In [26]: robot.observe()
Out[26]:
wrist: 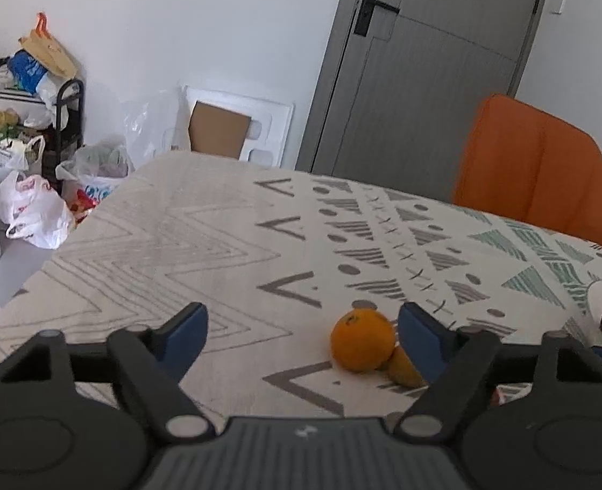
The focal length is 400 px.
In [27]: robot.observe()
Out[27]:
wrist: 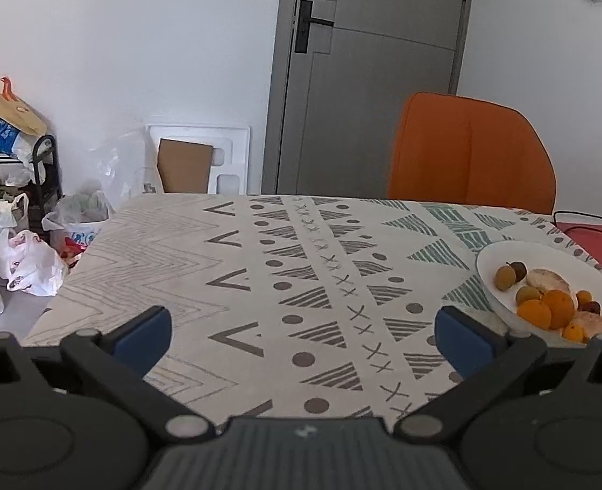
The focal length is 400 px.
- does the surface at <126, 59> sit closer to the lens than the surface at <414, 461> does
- No.
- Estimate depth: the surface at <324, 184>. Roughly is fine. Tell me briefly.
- 187 centimeters from the camera.
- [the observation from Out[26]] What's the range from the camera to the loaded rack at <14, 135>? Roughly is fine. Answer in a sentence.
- It's roughly 124 centimeters from the lens.
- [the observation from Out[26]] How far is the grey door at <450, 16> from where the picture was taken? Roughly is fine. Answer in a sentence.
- It's 138 centimeters away.
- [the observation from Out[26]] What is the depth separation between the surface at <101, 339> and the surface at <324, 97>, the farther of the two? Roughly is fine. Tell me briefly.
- About 136 centimeters.
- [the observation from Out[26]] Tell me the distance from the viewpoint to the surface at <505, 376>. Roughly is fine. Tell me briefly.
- 9 centimeters.
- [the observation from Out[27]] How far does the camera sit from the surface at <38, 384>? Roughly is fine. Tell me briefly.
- 6 centimeters from the camera.
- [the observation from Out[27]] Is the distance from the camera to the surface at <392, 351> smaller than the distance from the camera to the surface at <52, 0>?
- Yes.
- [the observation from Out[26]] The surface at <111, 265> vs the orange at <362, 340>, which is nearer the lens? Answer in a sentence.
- I'd say the orange at <362, 340>.
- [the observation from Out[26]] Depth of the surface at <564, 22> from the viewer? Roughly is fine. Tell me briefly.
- Estimated at 119 centimeters.
